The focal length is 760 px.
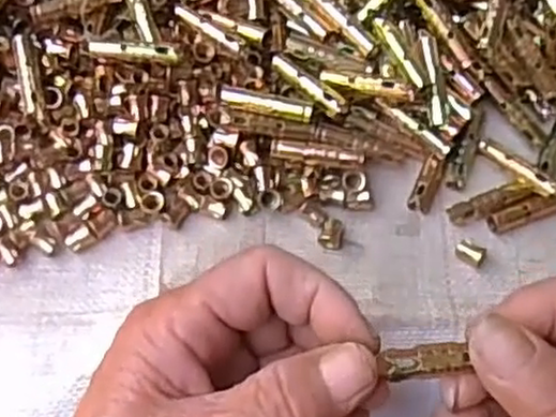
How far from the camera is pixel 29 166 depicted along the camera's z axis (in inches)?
12.58

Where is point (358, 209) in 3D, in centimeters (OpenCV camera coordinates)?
(3.5, 0.0, 32.6)

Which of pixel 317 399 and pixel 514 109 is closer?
pixel 317 399

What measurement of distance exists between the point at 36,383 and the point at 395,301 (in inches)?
5.69

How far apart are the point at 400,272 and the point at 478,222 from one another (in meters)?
0.041

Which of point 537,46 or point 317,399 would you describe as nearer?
point 317,399

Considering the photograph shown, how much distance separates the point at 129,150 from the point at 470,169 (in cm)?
14.8

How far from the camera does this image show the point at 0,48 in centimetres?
32.9

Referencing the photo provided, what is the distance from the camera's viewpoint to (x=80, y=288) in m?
0.313

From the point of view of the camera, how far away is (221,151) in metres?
0.321

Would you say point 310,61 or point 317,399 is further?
point 310,61

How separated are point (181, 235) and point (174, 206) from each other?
0.013 metres

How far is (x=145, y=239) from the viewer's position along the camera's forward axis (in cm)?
32.0

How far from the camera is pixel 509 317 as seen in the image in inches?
8.83

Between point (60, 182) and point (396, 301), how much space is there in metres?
0.149

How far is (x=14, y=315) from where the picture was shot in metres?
0.304

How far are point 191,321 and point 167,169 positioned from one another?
11.0 centimetres

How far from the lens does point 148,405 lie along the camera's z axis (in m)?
0.216

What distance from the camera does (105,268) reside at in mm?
316

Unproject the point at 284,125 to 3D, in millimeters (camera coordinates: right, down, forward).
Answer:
(3, -35, 320)

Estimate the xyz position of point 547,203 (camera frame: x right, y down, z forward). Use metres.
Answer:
(0.116, -0.003, 0.326)
